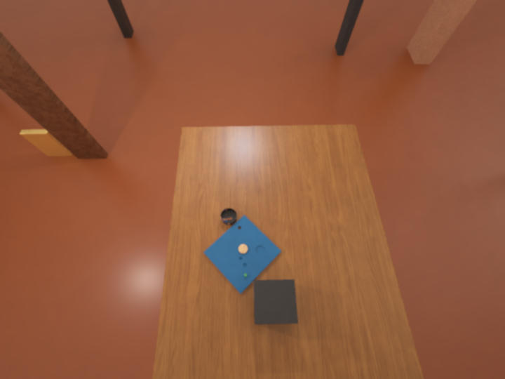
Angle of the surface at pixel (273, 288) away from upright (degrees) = 90 degrees
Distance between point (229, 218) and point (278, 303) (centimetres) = 33 cm
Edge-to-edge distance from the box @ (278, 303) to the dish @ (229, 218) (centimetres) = 21 cm
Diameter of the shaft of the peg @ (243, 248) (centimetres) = 3 cm
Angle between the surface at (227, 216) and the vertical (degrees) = 89 degrees
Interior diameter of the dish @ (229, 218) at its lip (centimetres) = 5 cm
